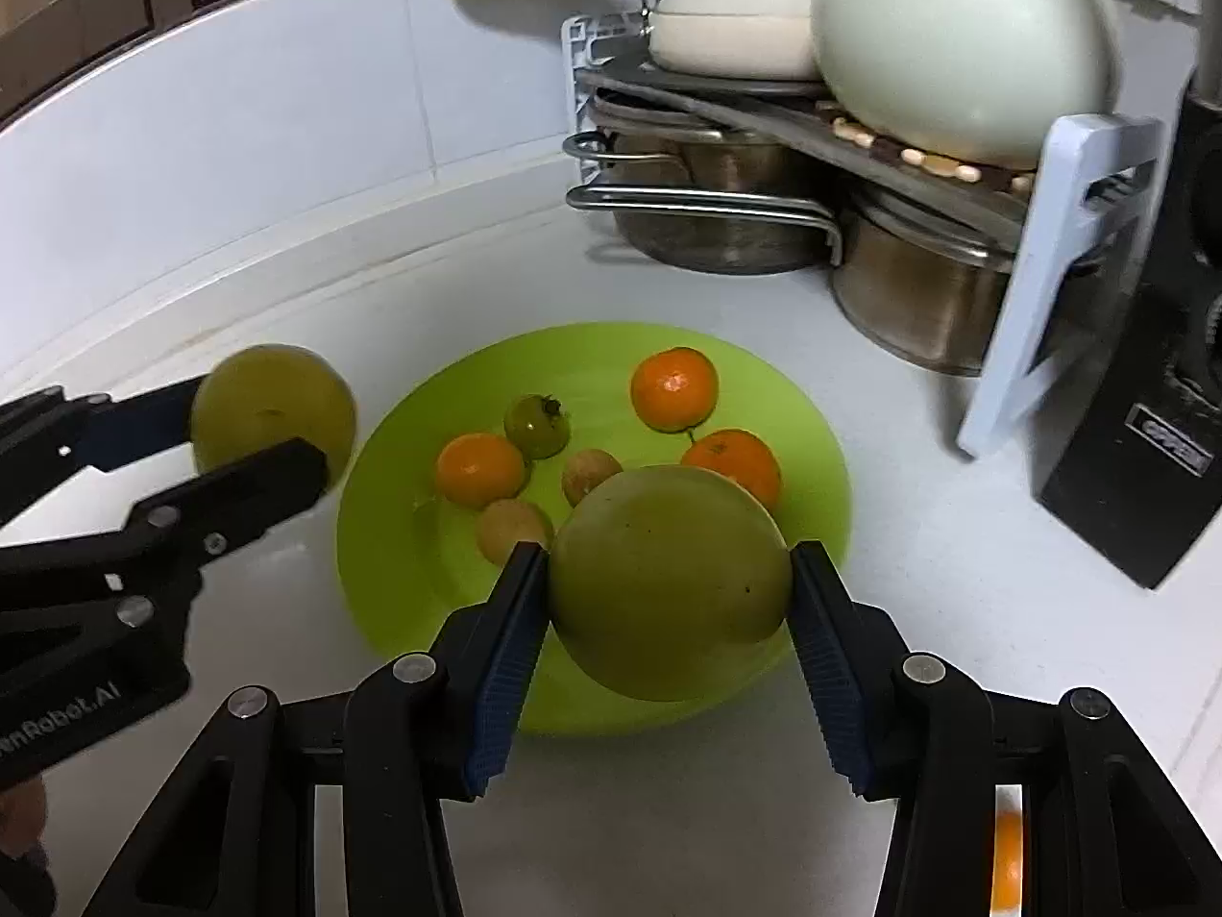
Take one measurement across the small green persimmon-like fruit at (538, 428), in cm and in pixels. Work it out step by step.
True size ≈ 3.0 cm
Edges: (521, 397), (553, 456)
Size in pixels = √((553 - 521)² + (456 - 397)²) = 67 px
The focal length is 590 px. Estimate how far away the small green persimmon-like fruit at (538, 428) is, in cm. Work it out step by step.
Distance from the camera = focal length · true size / size in pixels = 590 · 3.0 / 67 = 26.4 cm
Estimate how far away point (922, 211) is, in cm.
26.7
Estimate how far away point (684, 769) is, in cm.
16.7
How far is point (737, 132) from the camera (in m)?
0.322
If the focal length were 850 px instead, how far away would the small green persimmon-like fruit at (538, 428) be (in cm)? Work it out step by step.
Distance from the camera = focal length · true size / size in pixels = 850 · 3.0 / 67 = 38.1 cm
